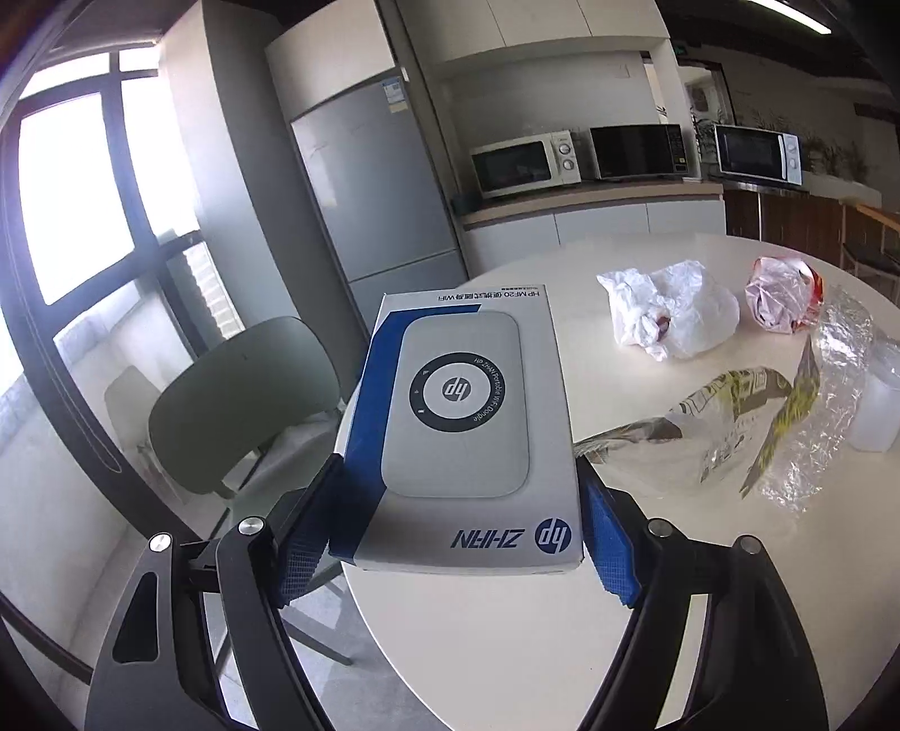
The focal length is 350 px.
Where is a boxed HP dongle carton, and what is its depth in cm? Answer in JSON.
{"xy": [460, 465], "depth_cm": 10.3}
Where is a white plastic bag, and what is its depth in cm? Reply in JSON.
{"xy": [676, 310], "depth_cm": 24.5}
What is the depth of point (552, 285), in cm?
48.0
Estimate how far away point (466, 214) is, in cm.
130.4
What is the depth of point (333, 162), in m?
1.130
